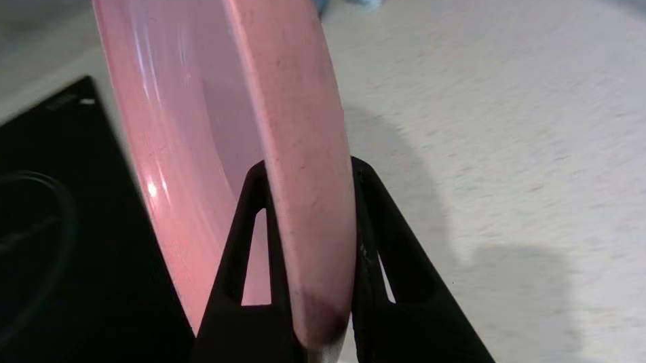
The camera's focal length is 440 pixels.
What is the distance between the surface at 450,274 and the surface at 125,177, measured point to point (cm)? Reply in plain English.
Close to 27.2 cm.
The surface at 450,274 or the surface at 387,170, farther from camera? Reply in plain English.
Looks like the surface at 387,170.
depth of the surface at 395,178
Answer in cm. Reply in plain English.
The surface at 395,178 sits about 33.7 cm away.
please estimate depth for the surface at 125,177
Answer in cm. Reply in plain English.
Approximately 36.8 cm.
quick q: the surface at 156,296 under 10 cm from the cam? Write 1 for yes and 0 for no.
0
